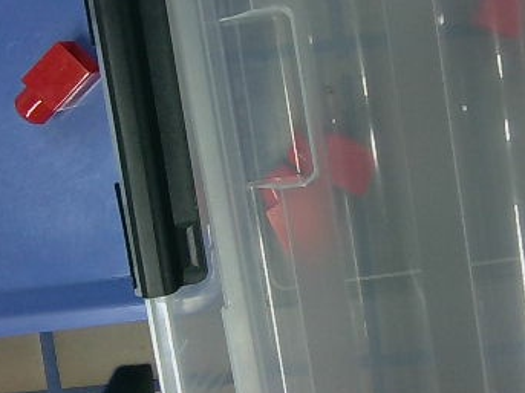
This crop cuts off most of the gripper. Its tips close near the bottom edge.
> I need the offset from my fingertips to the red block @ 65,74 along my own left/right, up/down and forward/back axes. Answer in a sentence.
Go 17.6cm left, 5.4cm up and 31.1cm forward.
